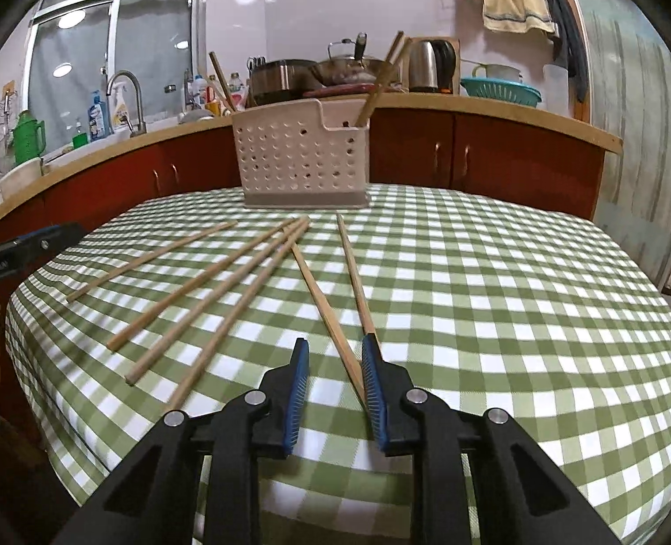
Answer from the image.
Is pixel (139, 285) nearer to the point the photo was taken from than pixel (516, 373)? Return JSON. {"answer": false}
So how far away from us is pixel (396, 191) in this picture in inches? Return JSON. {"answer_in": 16.3}
i need the depth for pixel (319, 376)
(Unit: inches) Return JSON. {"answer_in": 5.1}
Could you estimate how far pixel (339, 214) is from the camera in inches? Return JSON. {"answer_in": 12.5}
Estimate the camera's range to pixel (357, 178). (Unit: inches) Return JSON. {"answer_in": 12.7}
